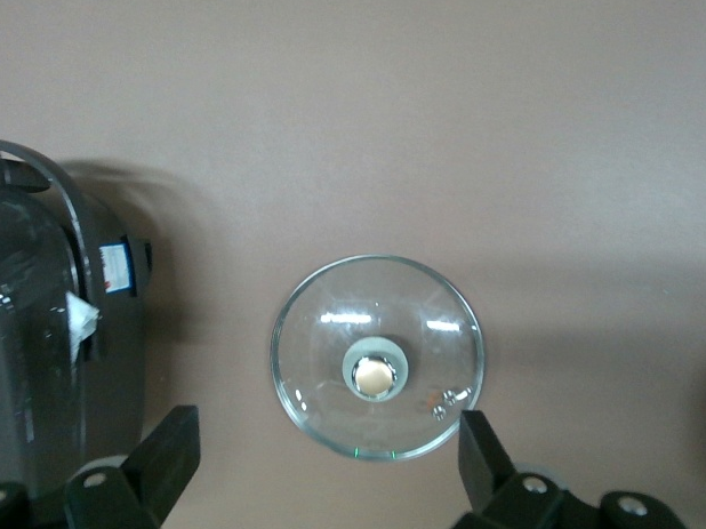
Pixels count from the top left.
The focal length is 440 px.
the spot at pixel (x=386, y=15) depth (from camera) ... 47.1cm.
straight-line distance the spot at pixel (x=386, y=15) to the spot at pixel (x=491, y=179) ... 20.9cm.
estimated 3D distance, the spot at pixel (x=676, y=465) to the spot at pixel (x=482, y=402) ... 22.4cm.
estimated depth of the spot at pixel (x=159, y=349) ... 52.9cm.
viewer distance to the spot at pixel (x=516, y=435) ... 49.8cm.
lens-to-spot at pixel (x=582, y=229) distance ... 47.1cm.
